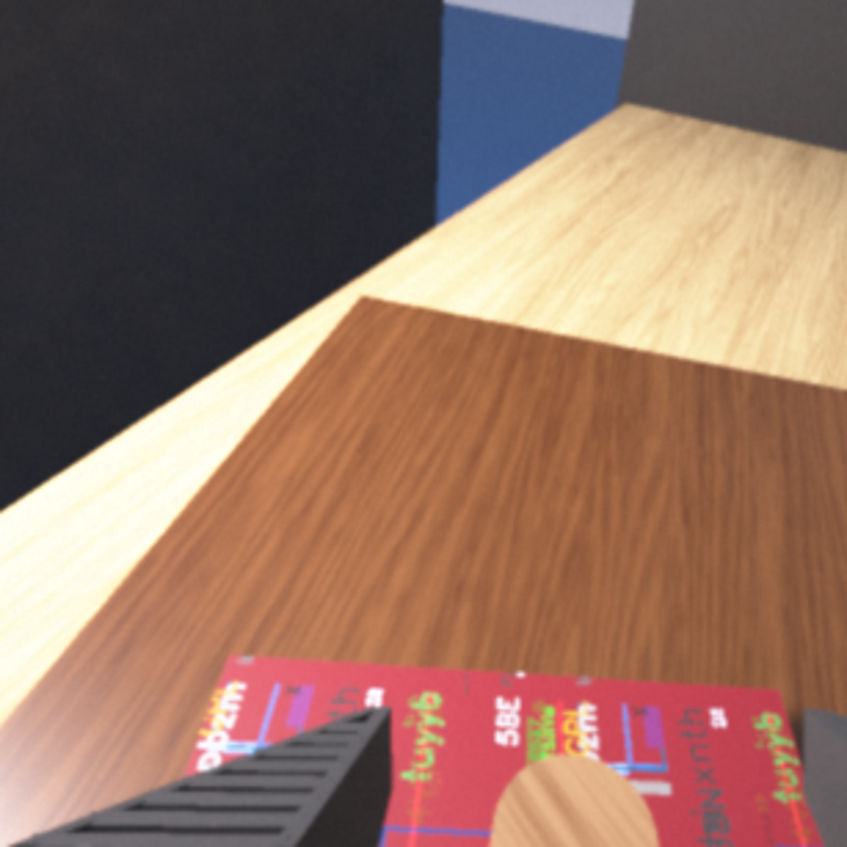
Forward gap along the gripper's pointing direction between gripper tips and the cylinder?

The cylinder is 1.3 inches ahead.

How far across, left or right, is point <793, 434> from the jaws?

4.8 inches to the right.

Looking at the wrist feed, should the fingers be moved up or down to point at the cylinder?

Head down to aim at the cylinder.

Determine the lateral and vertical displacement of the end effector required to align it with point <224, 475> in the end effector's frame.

Shift it 5.9 inches to the left and 0.4 inches up.

